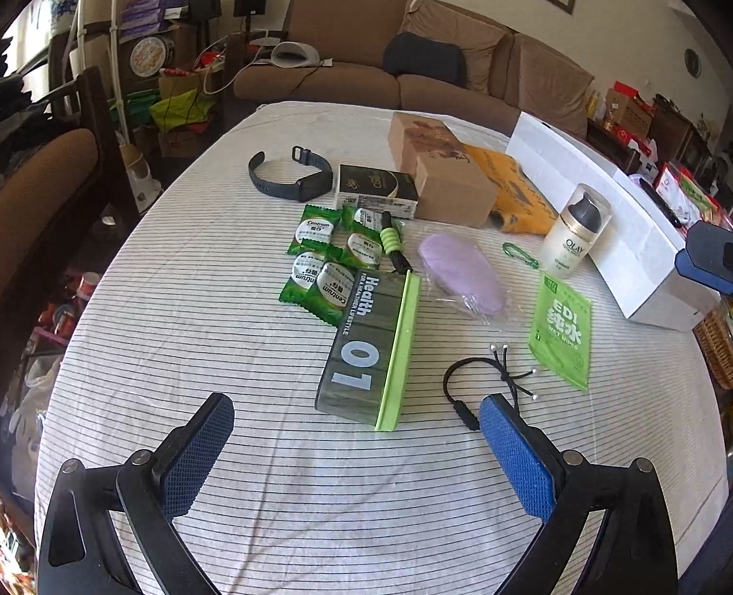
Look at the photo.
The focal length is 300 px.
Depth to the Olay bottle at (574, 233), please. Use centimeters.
23.1

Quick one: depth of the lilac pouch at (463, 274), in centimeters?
21.3

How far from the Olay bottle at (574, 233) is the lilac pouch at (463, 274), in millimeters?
138

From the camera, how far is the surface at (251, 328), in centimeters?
17.5

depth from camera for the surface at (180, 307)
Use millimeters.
174

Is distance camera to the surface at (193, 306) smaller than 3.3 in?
no

